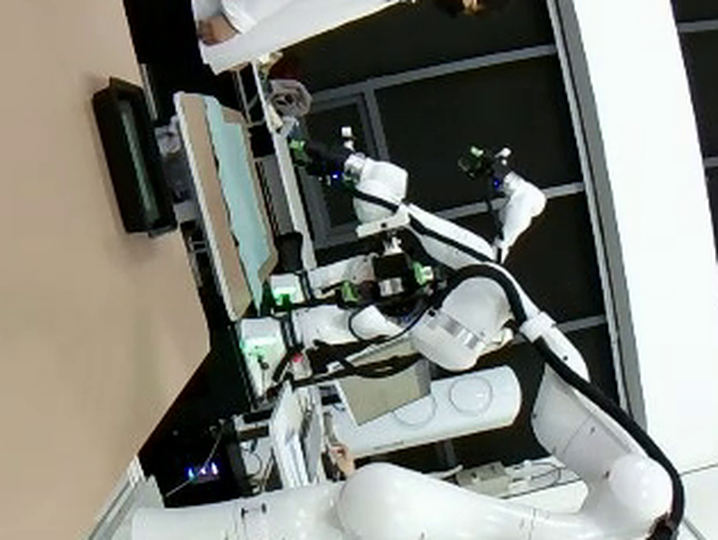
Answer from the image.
The depth of the point at 518,124 is 5.0 m.
The point at 217,340 has a depth from the camera of 2.1 m.
Checking the point at 388,80 against the point at 153,331, the one with less depth is the point at 153,331.
The z-distance from the camera to the point at 445,128 is 5.0 m.
